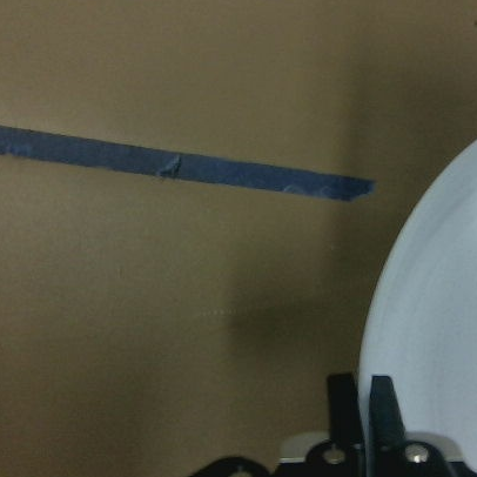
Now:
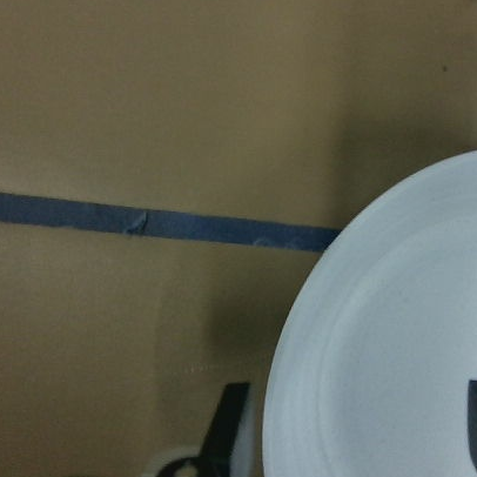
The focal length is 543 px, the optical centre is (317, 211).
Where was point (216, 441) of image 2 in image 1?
on the gripper
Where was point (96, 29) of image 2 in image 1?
out of view
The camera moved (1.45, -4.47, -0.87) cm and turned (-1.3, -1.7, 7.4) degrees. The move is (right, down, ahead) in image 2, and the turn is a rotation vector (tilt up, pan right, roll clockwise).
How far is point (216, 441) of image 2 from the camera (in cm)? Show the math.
Match in image 1: it moves with the camera, so can't triangulate
Estimated depth: about 12.2 cm
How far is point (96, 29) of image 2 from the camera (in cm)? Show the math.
Match in image 1: out of view, so can't triangulate
Estimated depth: about 19.9 cm
